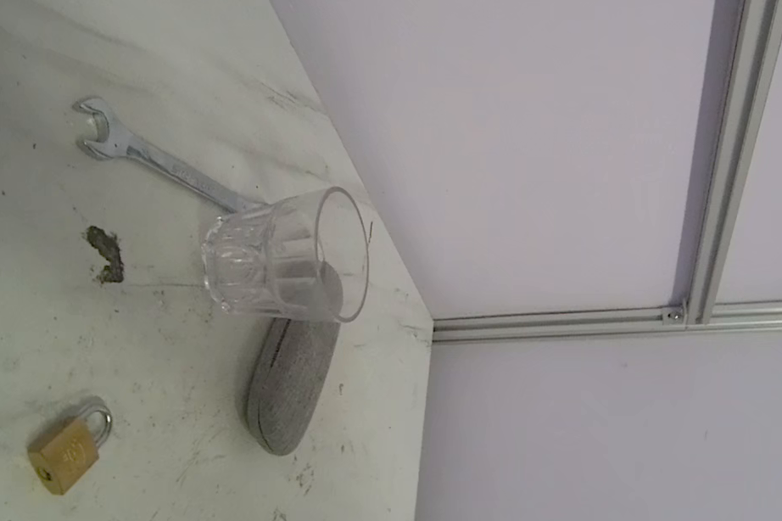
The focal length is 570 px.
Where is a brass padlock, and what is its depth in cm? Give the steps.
Location: (64, 454)
Edges: (39, 477), (110, 413)
Size in pixels = sqrt((110 - 39)^2 + (477 - 413)^2) = 96 px
Physical size: about 4.6 cm
Distance = focal length * physical size / size in pixels = 570 * 4.6 / 96 = 27.3 cm
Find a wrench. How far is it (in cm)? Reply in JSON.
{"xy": [115, 143], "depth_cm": 30.9}
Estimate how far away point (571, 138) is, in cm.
59.5
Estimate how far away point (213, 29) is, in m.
0.403
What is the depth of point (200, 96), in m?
0.387
